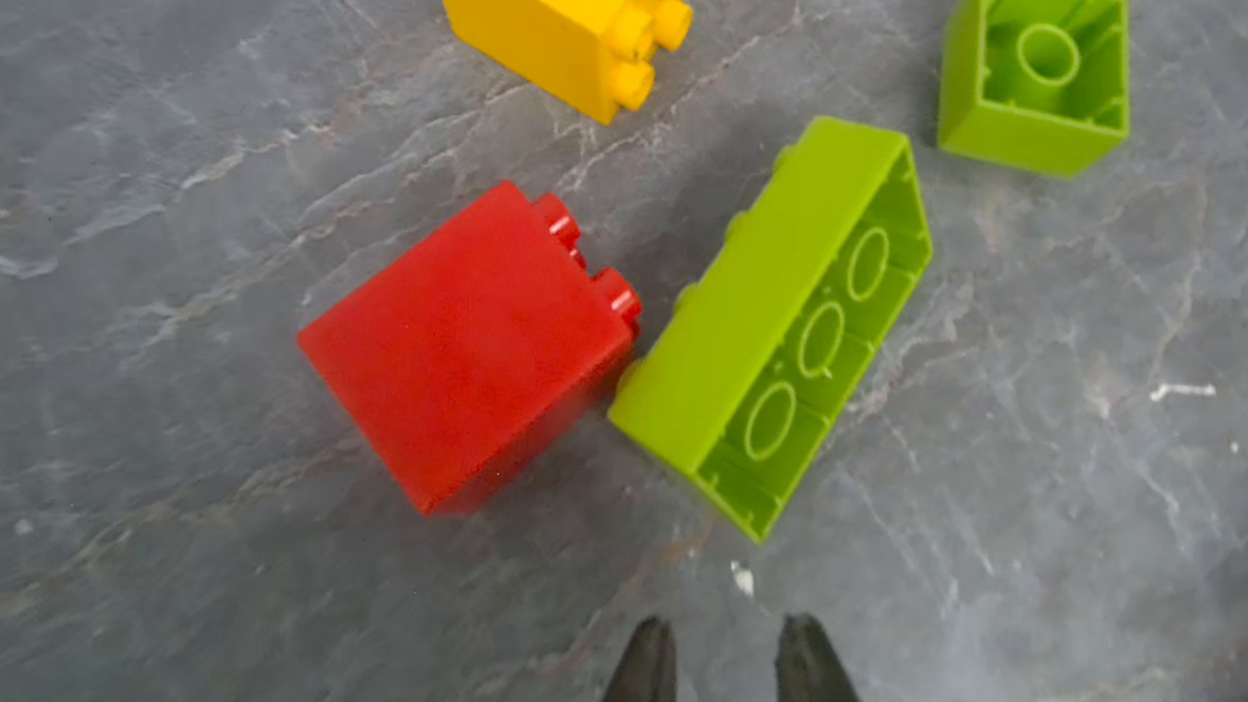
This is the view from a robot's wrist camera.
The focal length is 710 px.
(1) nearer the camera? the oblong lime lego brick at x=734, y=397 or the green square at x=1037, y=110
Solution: oblong lime lego brick
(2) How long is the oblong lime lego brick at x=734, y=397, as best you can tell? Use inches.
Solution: 2.5
